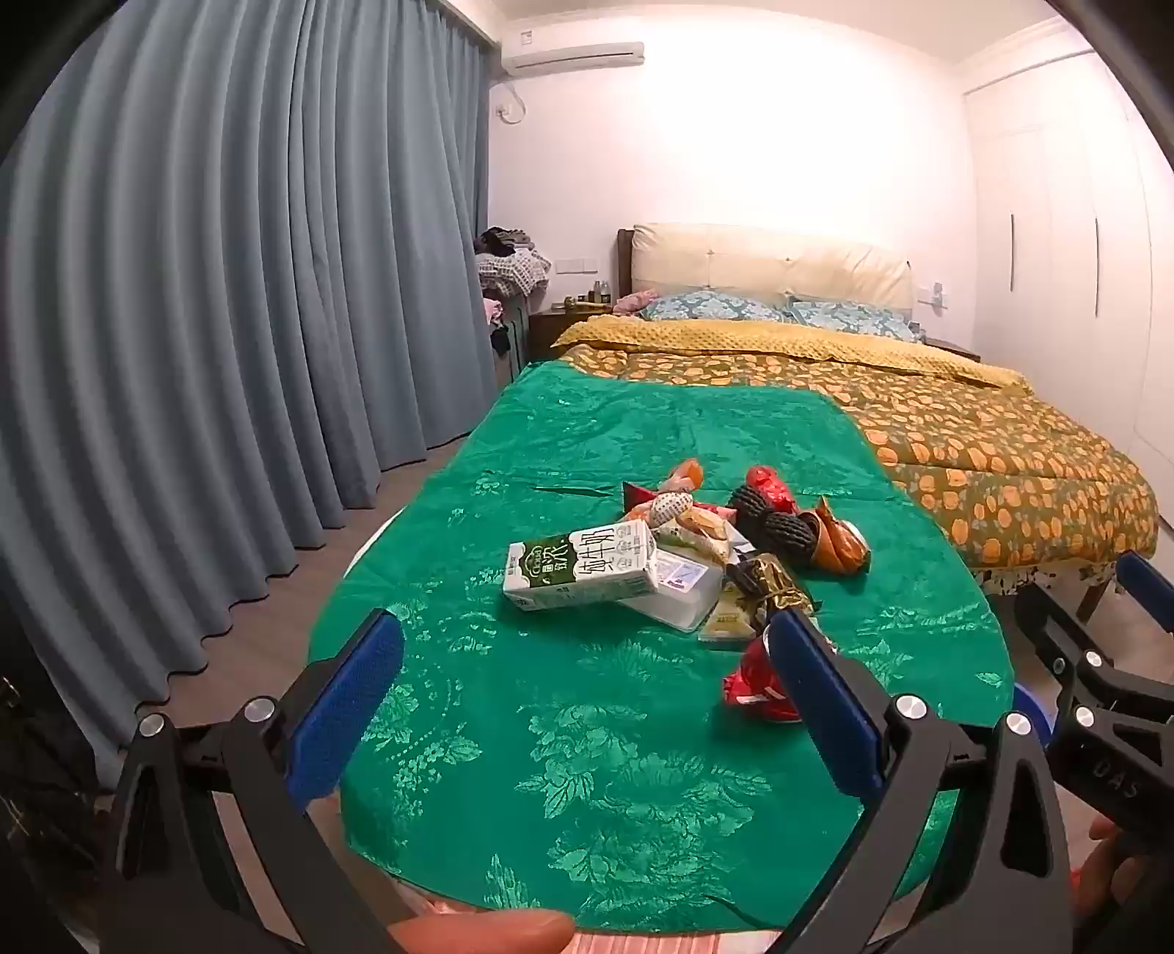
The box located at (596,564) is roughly 5.7 cm across.
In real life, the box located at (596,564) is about 12.3 cm long.
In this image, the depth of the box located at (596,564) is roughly 33.4 cm.
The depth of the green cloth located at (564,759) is 24.5 cm.
